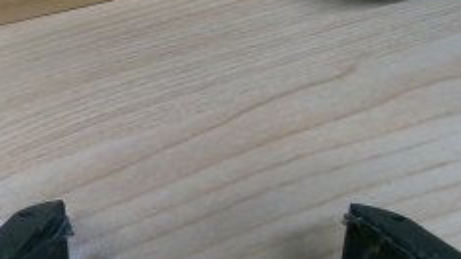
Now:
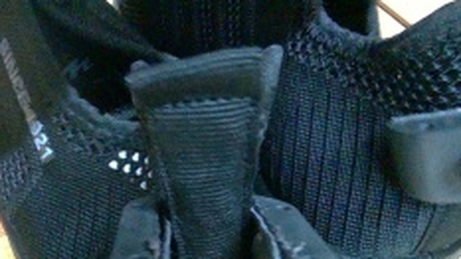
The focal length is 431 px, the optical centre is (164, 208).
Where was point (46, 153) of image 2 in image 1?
out of view
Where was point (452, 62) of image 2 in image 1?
out of view
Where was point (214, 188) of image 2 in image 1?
moved
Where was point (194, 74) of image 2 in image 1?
moved
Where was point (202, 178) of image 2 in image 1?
moved
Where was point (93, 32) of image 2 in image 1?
out of view
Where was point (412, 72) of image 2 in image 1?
moved
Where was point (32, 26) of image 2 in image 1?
out of view
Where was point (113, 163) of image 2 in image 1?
out of view
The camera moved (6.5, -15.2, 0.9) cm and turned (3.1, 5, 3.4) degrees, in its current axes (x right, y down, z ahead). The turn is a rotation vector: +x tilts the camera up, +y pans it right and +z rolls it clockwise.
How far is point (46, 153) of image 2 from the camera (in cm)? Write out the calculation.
In image 1: out of view, so can't triangulate
Depth by eye ≈ 11.3 cm
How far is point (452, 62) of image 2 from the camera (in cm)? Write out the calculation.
In image 1: out of view, so can't triangulate
Depth by eye ≈ 12.0 cm
